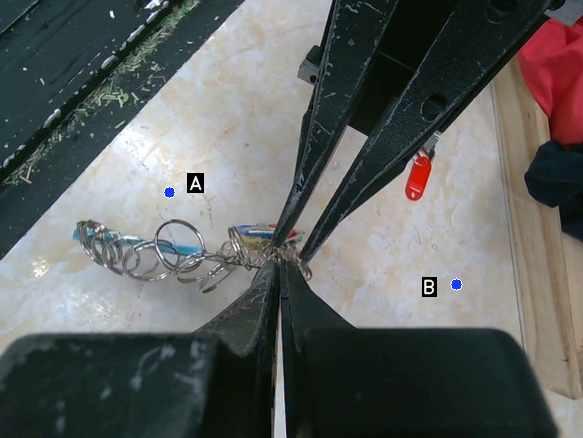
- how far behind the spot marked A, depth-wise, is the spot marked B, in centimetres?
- Approximately 9.6 cm.
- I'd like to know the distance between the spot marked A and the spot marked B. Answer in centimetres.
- About 32.0 cm.
